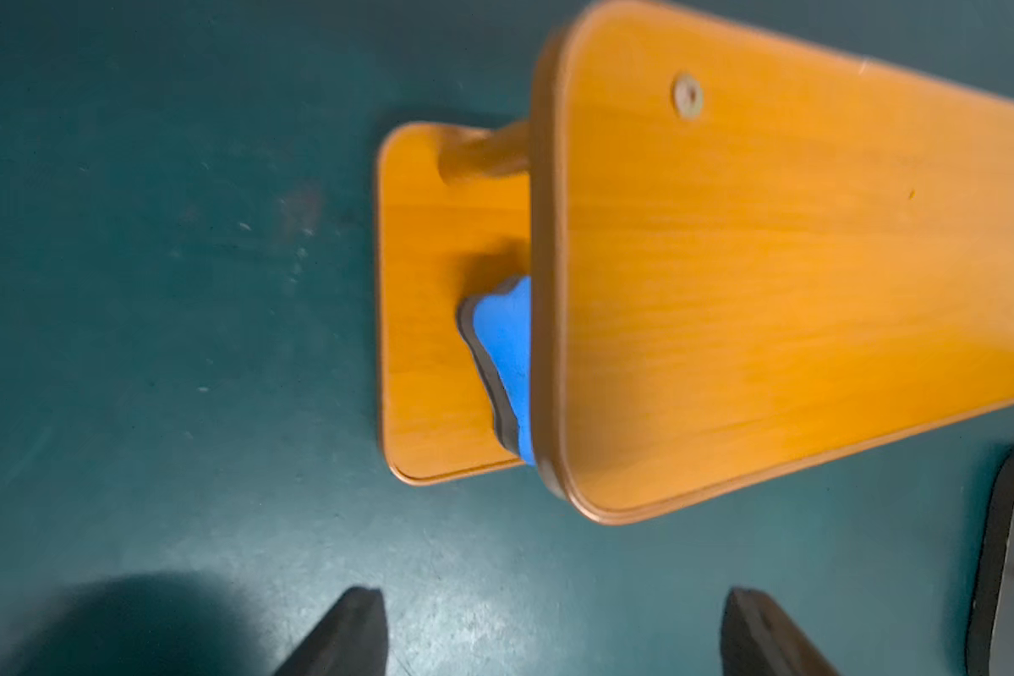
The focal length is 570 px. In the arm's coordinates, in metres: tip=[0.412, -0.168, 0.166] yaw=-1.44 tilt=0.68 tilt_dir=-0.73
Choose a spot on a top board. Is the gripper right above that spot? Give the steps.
Top board: at (834, 268)
Where the gripper would land: (358, 422)
Gap right in the image ≈ 0.086 m
Gap up in the image ≈ 0.056 m
Image right, in the arm's axes = (cos(yaw), sin(yaw)) = (cos(-1.44), sin(-1.44)) = (0.130, -0.991)
Image up, in the arm's axes = (-sin(yaw), cos(yaw)) = (0.991, 0.130)
Move = gap right × image right + gap up × image up = 0.086 × (0.130, -0.991) + 0.056 × (0.991, 0.130) = (0.067, -0.078) m
Goal = tip + move = (0.412, -0.168) + (0.067, -0.078) = (0.479, -0.246) m
Length of the move = √(0.067² + (-0.078)²) = 0.103 m
Lined up (within 0.02 m)? 0.103 ≥ 0.02, so no
